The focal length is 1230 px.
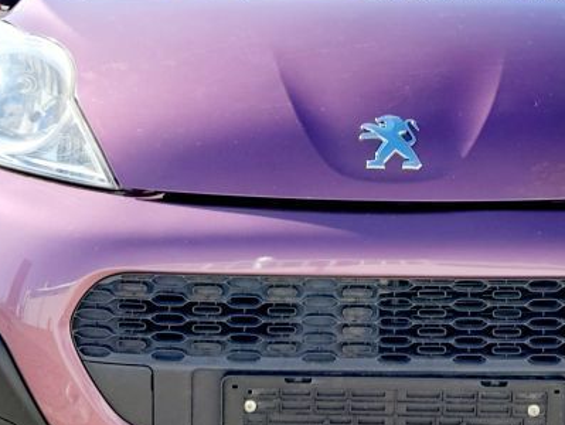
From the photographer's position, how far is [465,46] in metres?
2.17

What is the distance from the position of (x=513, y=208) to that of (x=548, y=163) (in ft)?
0.36

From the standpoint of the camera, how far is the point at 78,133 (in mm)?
2041

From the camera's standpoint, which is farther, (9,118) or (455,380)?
(9,118)

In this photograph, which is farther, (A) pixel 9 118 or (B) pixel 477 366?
(A) pixel 9 118

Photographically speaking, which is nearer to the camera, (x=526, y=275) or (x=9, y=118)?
(x=526, y=275)

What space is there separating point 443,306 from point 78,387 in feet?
1.83

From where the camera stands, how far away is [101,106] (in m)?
2.06

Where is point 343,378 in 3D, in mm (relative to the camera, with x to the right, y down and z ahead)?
(90, 244, 1813)

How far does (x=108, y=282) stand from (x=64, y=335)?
104mm

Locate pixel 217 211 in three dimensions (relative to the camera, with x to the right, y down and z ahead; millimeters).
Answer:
(-97, -1, 1866)

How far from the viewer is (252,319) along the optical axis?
183 centimetres

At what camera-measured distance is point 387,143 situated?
194cm

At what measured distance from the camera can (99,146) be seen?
6.57 feet

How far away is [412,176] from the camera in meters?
1.89

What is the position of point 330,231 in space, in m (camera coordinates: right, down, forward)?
(0.07, 0.03, 1.82)

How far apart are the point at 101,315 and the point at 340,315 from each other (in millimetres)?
355

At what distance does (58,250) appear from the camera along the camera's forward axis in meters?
1.87

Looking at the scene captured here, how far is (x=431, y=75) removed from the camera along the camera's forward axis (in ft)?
6.82

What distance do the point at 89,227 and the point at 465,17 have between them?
862mm

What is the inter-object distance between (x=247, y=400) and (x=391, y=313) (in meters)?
0.25
